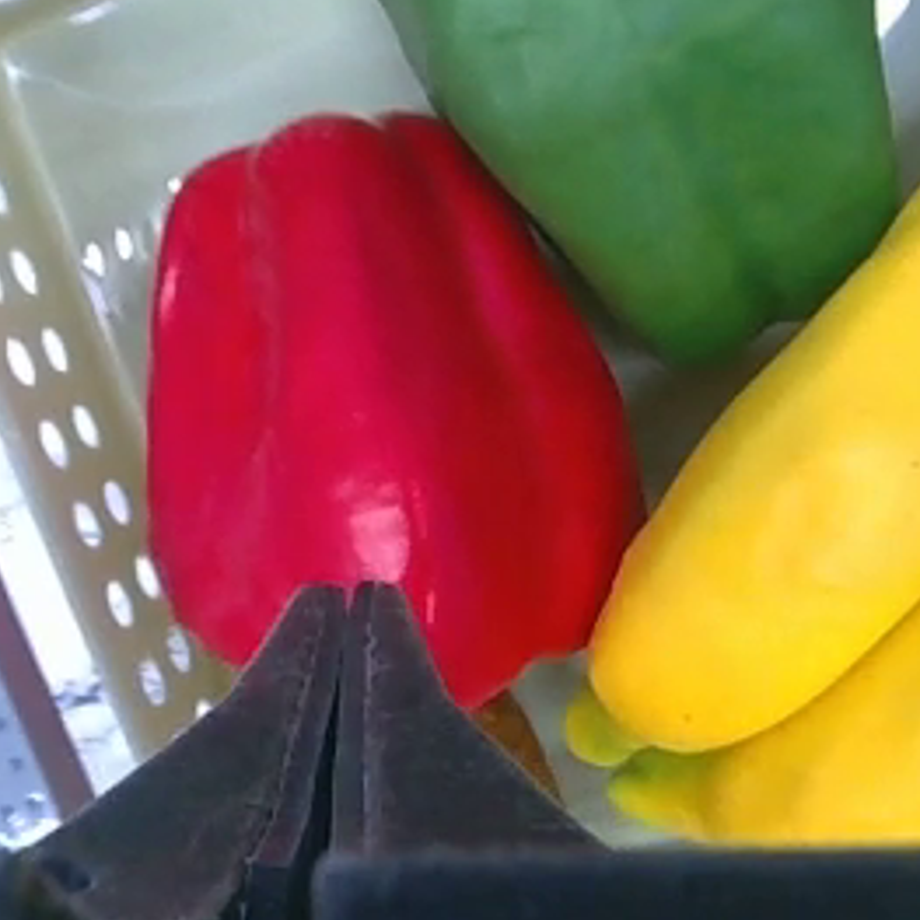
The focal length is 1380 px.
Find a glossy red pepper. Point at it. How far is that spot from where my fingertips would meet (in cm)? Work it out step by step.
Where the fingertips would meet: pixel (351, 616), depth ~ 14.9 cm
Glossy red pepper: pixel (386, 400), depth ~ 18.7 cm
Ahead = object depth - fingertip depth = 18.7 - 14.9 = 3.8 cm
Right of the fingertips ~ 0.3 cm
Down from the fingertips ~ -2.4 cm
Straight-line distance = sqrt(ahead**2 + right**2 + down**2) = sqrt(3.8**2 + 0.3**2 + (-2.4)**2) = 4.5 cm
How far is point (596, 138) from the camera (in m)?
0.193
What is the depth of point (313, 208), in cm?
20.0
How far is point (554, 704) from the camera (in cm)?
25.2
